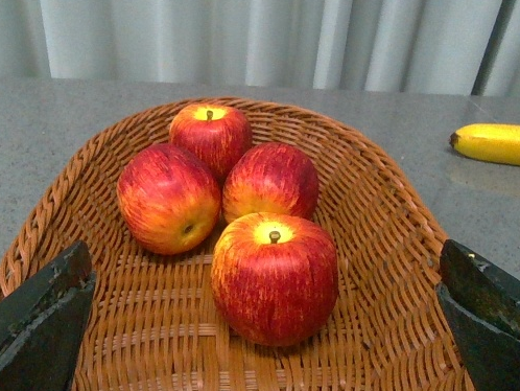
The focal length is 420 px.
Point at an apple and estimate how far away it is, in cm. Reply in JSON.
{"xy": [169, 194], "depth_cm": 26.2}
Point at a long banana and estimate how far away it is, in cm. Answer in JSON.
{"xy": [498, 142], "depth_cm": 42.7}
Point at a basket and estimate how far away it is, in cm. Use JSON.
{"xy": [157, 343], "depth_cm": 23.4}
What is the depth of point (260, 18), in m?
0.582
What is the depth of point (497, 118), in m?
0.551
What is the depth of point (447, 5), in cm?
57.9
